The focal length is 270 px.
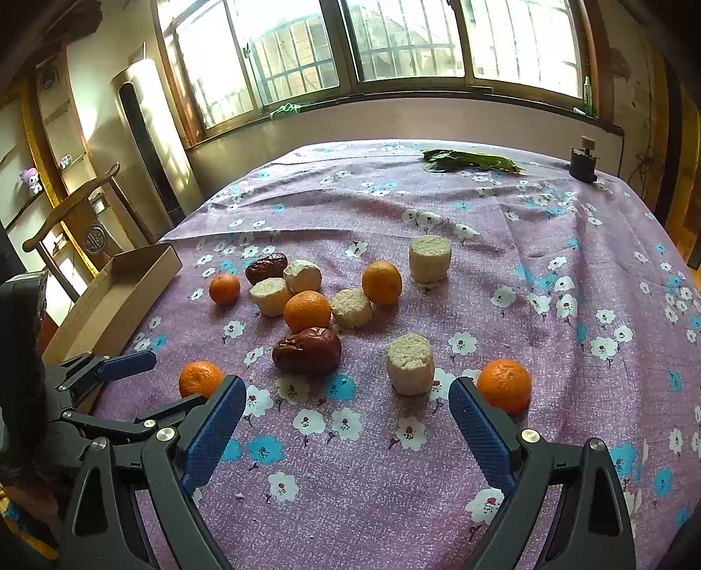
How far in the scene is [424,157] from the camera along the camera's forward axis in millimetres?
454

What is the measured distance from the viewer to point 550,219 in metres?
0.257

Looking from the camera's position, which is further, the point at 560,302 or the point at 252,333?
the point at 252,333

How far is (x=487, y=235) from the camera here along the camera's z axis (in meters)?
0.252

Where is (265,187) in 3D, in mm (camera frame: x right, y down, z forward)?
(-161, -230, 484)

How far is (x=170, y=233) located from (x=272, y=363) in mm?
437

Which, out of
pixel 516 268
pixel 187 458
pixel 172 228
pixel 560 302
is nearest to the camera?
pixel 187 458

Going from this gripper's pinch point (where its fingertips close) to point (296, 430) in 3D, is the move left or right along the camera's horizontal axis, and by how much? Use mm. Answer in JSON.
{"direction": "left", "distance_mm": 33}

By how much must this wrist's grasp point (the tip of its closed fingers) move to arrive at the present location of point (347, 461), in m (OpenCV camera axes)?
(-0.001, 0.055, 0.007)

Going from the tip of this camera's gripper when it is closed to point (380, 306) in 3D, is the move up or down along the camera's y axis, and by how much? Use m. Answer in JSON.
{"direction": "up", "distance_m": 0.033}

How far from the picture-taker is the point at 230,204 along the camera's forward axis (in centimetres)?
47.3

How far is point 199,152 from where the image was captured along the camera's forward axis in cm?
162.9

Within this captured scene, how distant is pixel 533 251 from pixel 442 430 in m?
0.204

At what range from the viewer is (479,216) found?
0.280 m

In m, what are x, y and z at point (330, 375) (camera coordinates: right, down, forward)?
(-0.011, 0.050, 0.179)

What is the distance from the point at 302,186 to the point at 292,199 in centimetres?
6.8

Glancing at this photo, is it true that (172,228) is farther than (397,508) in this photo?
Yes

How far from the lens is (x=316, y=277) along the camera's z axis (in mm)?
235

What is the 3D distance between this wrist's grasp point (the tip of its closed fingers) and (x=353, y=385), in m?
0.044

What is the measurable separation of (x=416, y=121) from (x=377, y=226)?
1.065 metres

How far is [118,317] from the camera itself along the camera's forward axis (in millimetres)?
223

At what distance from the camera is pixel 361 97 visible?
1018 millimetres

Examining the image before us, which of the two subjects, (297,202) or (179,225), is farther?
(179,225)

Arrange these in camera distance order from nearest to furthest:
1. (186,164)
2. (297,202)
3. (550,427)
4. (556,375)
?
(550,427) < (556,375) < (297,202) < (186,164)

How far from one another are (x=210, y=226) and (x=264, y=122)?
131.1 centimetres

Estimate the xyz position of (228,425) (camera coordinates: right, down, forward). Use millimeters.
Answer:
(-46, 47, 89)

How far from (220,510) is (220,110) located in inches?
91.13
